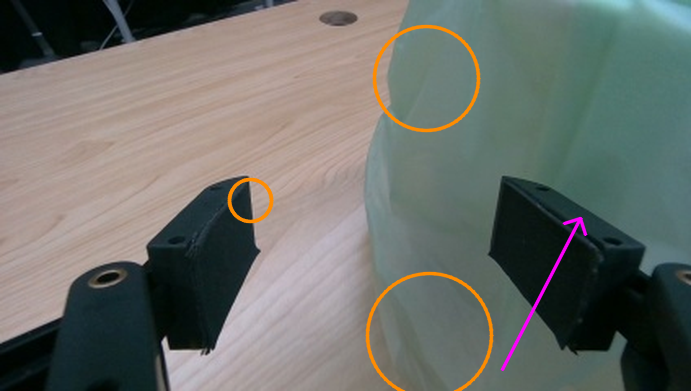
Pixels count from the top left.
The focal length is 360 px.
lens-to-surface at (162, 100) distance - 0.33 m
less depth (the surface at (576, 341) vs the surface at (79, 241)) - the surface at (576, 341)
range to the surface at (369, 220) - 0.21 m
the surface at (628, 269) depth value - 0.07 m
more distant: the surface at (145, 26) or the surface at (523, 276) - the surface at (145, 26)
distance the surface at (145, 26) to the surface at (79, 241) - 2.11 m
